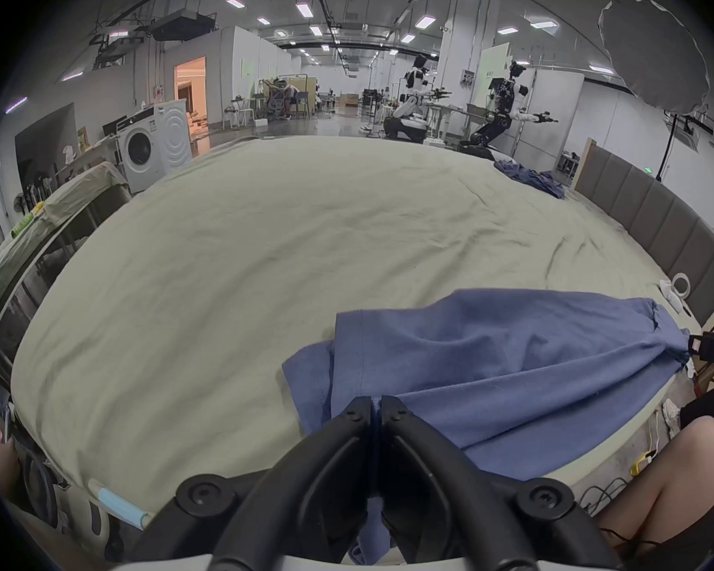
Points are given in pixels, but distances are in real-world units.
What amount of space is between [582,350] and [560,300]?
0.222 ft

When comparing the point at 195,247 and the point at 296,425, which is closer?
the point at 296,425

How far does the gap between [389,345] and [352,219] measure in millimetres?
208

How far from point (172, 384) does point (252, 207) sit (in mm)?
282

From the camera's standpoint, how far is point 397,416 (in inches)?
3.30

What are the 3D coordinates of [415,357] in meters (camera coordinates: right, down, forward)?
(0.039, 0.048, 0.152)

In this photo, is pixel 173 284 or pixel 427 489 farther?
pixel 173 284

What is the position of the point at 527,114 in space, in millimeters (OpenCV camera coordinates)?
(1776, -1893, 1711)

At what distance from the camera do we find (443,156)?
2.522 ft

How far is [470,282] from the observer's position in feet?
0.783

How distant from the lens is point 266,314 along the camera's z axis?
191 millimetres

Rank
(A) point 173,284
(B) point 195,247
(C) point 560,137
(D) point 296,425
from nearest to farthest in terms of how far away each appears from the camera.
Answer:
(D) point 296,425 → (A) point 173,284 → (B) point 195,247 → (C) point 560,137

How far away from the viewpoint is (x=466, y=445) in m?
0.116

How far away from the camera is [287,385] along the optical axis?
148 mm

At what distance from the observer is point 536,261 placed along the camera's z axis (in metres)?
0.289

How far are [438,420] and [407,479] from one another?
0.210ft

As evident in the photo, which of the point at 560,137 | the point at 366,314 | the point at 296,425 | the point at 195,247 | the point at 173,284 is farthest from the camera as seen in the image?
the point at 560,137

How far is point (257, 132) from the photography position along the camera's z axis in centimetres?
402.9

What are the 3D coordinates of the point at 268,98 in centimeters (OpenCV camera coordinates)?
(-236.6, -483.2, 476.2)

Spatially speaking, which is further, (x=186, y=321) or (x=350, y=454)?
(x=186, y=321)

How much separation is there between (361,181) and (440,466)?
0.463 m

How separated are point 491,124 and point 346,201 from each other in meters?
2.823

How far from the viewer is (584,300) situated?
0.205 meters
